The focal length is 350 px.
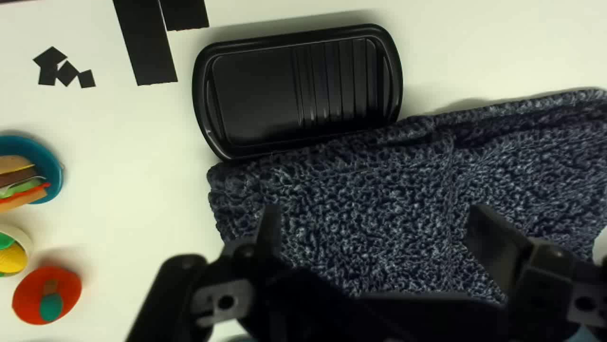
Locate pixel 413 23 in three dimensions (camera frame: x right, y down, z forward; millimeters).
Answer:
(139, -189, 444)

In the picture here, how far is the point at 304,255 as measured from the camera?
18.23 inches

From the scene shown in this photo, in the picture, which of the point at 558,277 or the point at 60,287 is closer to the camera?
the point at 558,277

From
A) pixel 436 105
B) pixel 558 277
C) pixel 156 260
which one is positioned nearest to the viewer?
pixel 558 277

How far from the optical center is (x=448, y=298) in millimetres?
96

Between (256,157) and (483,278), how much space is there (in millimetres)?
416

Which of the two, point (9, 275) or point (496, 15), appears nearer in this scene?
point (496, 15)

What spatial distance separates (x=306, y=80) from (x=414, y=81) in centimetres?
14.9

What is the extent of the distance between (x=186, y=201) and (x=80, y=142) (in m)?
0.161

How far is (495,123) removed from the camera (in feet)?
1.603

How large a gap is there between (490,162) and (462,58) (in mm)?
153

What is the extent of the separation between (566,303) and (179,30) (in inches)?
17.84

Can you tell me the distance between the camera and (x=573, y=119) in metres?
0.486

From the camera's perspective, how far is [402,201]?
0.456 metres

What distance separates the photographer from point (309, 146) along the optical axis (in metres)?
0.479

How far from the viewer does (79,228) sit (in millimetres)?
532

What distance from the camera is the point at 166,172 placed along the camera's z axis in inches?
19.79

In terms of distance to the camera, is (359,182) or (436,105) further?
(436,105)

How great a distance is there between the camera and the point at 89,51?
0.427 meters

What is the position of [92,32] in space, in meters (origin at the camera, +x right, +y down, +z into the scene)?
(-0.256, -0.168, 0.419)

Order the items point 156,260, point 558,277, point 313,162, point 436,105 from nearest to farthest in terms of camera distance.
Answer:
point 558,277 → point 313,162 → point 436,105 → point 156,260

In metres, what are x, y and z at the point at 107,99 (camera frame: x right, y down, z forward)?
(-0.258, -0.093, 0.454)

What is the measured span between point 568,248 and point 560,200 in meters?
0.096
